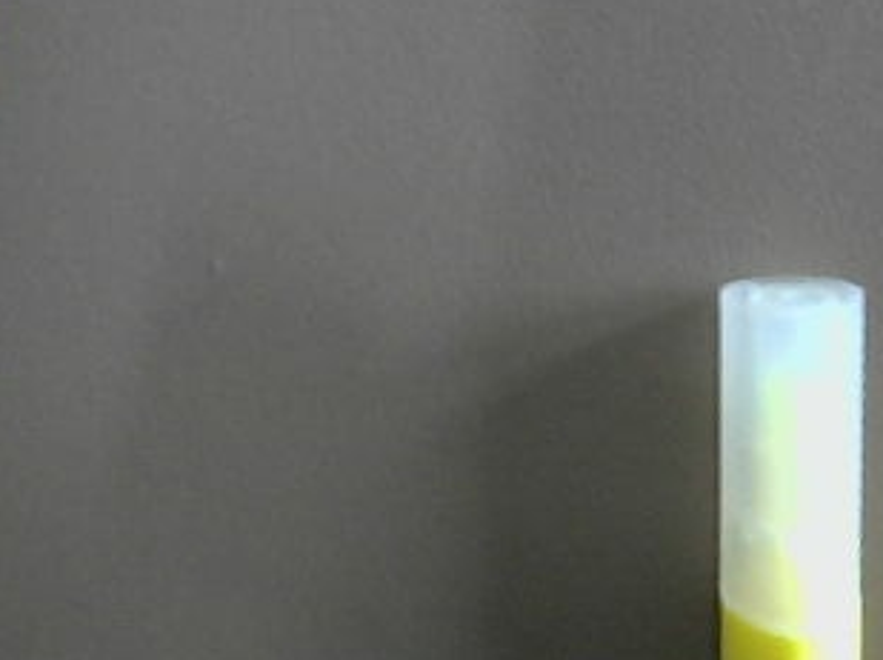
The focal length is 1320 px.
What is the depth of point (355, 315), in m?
0.150
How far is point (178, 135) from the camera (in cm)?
14.7
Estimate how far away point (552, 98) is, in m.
0.147
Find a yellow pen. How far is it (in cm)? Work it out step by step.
Pixel: (790, 575)
Opposite edges: (721, 565), (858, 565)
Size in pixels = 858 − 721 = 137 px
True size ≈ 1.5 cm
Depth = focal length × true size ÷ size in pixels = 1320 × 1.5 ÷ 137 = 14.5 cm
